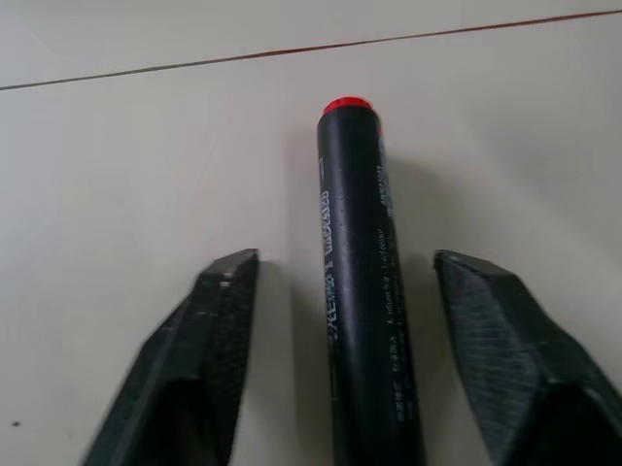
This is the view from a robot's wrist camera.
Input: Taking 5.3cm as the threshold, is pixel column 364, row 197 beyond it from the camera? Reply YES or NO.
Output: YES.
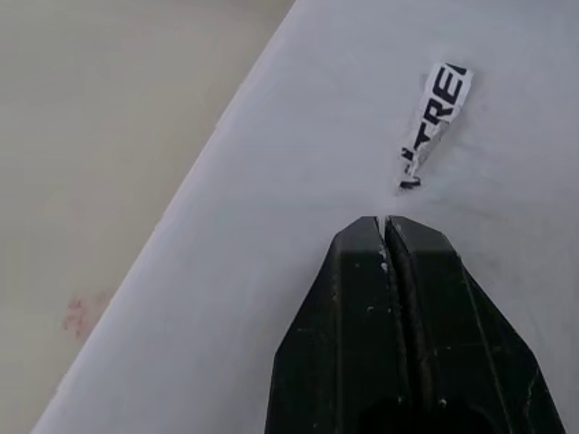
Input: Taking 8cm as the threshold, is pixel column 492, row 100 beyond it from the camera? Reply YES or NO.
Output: YES.
